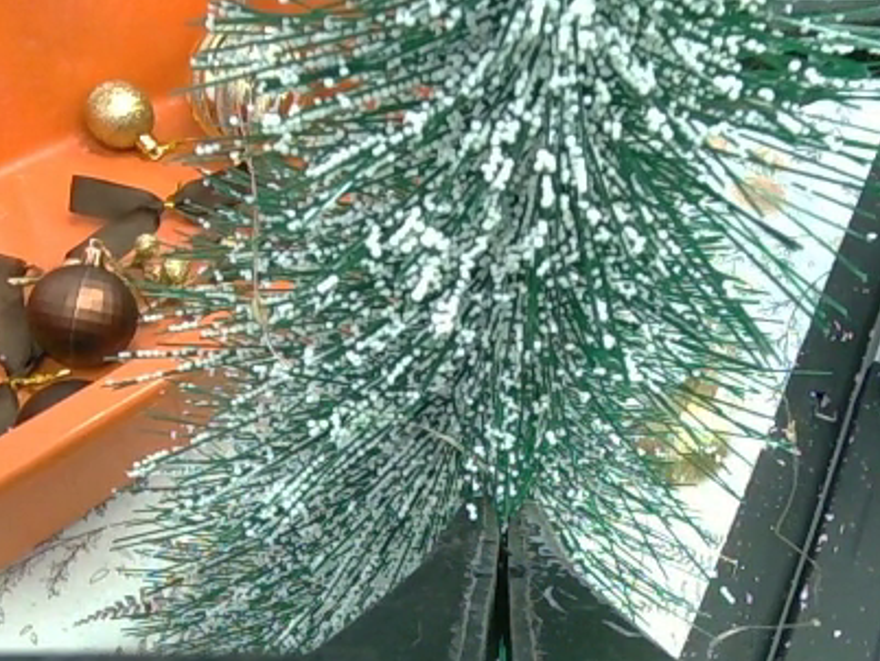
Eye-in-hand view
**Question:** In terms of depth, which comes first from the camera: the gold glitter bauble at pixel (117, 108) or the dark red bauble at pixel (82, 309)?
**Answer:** the dark red bauble

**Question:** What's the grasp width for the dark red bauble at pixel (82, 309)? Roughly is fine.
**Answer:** 5 centimeters

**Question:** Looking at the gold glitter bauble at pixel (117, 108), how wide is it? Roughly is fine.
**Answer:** 4 centimeters

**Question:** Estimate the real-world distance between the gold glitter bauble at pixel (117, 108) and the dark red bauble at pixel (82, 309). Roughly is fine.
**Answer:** 16 centimeters

